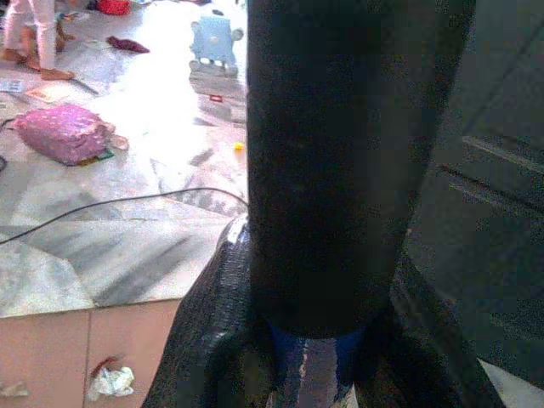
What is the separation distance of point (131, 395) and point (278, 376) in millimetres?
856

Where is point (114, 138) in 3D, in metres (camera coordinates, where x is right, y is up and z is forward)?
(-0.644, 0.251, 1.405)

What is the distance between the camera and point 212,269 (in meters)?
0.069

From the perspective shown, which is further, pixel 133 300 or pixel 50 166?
pixel 50 166

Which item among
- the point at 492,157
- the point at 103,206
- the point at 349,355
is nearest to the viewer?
the point at 349,355

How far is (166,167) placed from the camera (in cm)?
135.9

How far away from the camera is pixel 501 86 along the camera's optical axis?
669 mm

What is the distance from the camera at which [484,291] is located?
93.0 centimetres

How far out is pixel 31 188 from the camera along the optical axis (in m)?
1.114

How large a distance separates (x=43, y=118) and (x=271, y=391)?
1426 mm

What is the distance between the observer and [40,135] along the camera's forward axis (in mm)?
1184

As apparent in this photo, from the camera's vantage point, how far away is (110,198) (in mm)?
1168

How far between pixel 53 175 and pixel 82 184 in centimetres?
10.5

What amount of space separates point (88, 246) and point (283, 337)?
1.092 metres

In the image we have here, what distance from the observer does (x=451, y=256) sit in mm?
913

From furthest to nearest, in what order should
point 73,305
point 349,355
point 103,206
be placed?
point 103,206 > point 73,305 > point 349,355

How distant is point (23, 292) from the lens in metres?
0.861

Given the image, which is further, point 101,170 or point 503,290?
point 101,170

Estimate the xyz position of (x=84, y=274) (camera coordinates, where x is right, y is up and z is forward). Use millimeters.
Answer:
(-510, -204, 937)

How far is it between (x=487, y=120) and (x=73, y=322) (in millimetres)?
1044

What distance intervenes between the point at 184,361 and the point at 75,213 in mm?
1191

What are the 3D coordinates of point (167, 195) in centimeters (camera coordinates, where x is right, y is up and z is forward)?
(-38.0, 1.4, 124.5)

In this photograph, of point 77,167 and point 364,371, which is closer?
point 364,371
